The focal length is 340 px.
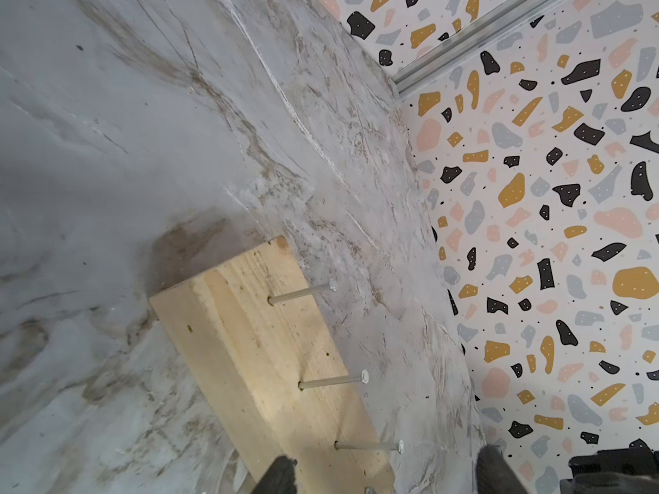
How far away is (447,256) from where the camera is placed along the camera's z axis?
663 millimetres

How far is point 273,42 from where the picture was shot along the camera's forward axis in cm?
36.0

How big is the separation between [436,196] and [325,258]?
432 millimetres

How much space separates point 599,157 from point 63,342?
0.706 meters

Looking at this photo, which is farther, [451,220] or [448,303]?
[451,220]

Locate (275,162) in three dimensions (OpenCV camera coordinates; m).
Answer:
(-0.044, -0.066, 0.307)

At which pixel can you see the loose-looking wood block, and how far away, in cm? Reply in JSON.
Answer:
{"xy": [253, 342], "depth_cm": 18.7}

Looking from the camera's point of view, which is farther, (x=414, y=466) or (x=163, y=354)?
(x=414, y=466)

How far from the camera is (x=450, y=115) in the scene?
66.5cm

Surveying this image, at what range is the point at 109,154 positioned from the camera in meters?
0.202

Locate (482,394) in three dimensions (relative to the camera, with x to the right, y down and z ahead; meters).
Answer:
(0.308, 0.277, 0.621)

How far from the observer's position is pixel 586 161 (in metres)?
0.541

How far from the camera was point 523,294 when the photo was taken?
587mm

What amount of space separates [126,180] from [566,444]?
74.1cm

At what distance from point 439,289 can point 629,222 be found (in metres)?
0.332

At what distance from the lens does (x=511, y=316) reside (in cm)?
59.7

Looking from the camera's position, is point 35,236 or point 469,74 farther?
point 469,74

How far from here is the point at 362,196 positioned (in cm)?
42.0
